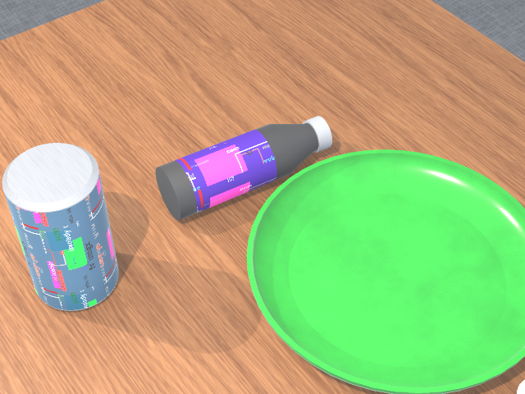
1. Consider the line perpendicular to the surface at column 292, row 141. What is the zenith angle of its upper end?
40°
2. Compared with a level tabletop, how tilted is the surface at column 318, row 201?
21°
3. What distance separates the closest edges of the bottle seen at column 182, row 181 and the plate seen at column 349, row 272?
0.8 cm
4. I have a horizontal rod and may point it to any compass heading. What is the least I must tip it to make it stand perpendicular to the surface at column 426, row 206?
90°
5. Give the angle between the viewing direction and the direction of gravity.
43°
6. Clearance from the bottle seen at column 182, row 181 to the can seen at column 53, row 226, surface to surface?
6.1 cm
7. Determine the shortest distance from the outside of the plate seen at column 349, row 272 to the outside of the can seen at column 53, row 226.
10.1 cm
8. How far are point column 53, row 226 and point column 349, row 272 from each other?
23.7 cm
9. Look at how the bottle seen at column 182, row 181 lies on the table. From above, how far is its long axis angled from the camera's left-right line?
30°
